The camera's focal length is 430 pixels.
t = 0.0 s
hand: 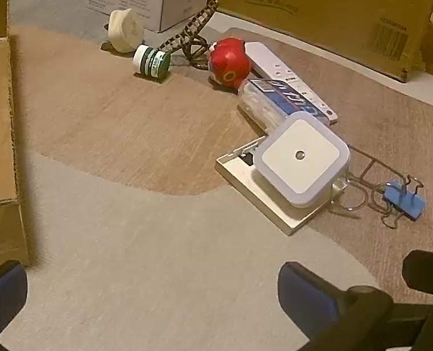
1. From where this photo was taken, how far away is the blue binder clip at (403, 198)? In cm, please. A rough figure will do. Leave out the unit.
37
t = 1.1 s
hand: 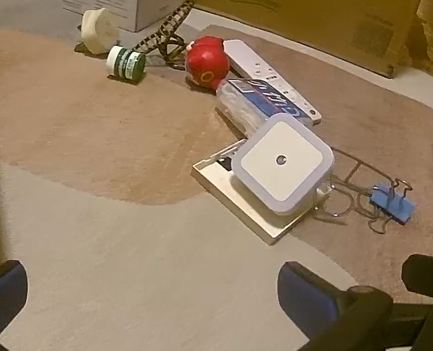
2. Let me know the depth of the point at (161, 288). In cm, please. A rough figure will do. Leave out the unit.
26
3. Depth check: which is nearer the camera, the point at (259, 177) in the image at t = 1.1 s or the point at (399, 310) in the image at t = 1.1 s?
point at (399, 310) in the image at t = 1.1 s
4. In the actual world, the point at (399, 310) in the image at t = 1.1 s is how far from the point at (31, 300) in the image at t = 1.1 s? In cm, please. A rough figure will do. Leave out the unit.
21
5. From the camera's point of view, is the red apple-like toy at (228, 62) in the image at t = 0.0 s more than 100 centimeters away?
no
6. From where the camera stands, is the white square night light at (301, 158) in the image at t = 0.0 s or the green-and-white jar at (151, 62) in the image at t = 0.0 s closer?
white square night light
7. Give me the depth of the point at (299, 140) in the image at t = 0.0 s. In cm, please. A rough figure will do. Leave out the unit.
34
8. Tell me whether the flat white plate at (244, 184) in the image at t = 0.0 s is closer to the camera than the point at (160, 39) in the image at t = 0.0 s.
yes
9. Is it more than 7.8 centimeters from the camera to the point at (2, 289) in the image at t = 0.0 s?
yes
